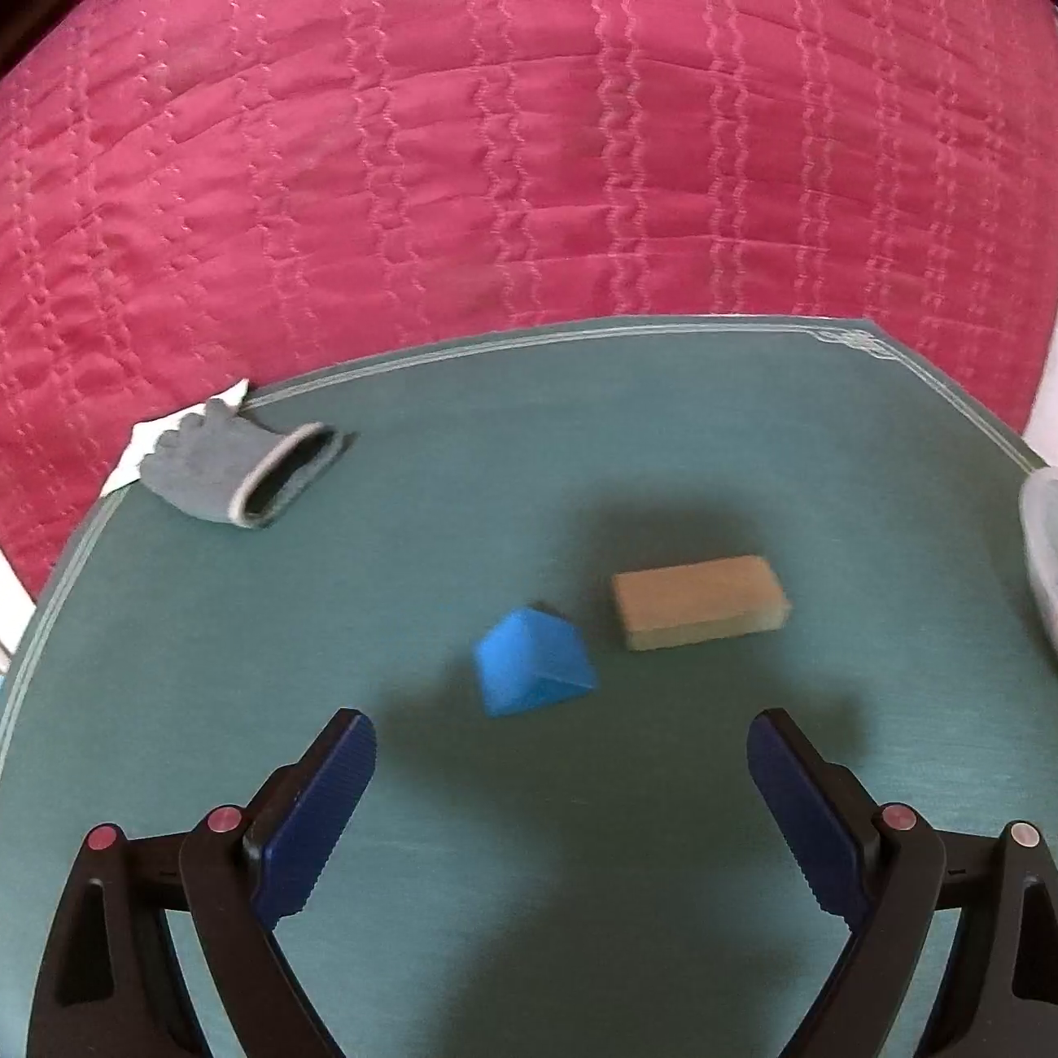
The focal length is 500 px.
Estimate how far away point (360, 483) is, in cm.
26.2
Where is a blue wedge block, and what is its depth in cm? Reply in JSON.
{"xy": [534, 660], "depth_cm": 15.5}
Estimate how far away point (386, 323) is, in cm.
38.5
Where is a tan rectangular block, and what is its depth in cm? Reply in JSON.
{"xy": [702, 601], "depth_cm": 17.3}
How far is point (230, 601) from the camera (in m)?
0.21
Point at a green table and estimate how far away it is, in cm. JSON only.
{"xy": [400, 815], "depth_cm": 13.8}
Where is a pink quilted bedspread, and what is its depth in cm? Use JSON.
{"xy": [481, 162], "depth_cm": 30.7}
